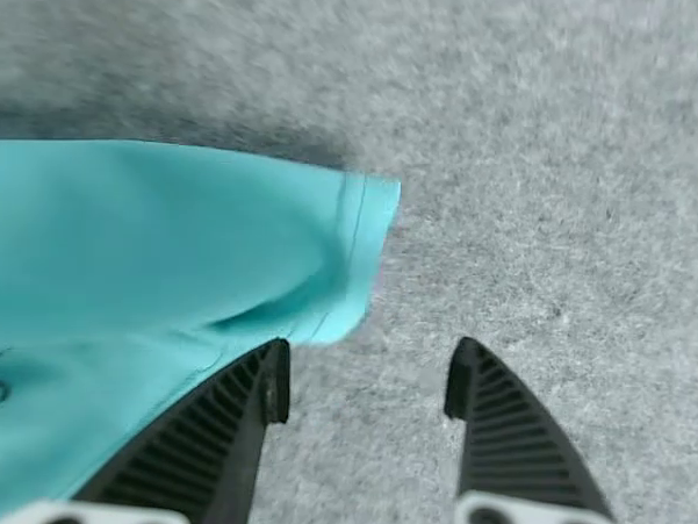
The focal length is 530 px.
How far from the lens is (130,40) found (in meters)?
0.22

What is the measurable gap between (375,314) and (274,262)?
1.83 inches

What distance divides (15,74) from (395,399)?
0.21 meters

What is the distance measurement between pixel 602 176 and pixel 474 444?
16.6cm

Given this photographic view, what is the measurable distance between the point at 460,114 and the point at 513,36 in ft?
0.13

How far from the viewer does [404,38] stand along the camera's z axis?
222 mm

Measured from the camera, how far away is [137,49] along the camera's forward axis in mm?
221

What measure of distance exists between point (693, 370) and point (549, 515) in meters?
0.18

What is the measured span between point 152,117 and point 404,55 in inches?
4.30

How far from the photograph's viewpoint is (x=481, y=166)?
0.22m

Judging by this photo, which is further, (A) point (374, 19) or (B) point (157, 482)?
(A) point (374, 19)

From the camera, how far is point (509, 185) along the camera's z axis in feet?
0.72

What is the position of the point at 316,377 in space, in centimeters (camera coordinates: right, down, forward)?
(-1.3, 4.6, 21.3)

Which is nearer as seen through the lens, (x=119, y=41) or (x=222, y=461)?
(x=222, y=461)

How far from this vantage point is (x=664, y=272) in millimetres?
217

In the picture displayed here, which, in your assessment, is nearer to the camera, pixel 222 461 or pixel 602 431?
pixel 222 461

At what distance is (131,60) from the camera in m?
0.22

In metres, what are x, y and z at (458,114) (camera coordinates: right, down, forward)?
(0.046, -0.062, 0.220)

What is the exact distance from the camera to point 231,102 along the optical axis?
220 mm

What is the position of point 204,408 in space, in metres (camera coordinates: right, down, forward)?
(-0.028, 0.028, 0.101)

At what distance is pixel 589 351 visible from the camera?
8.47 inches
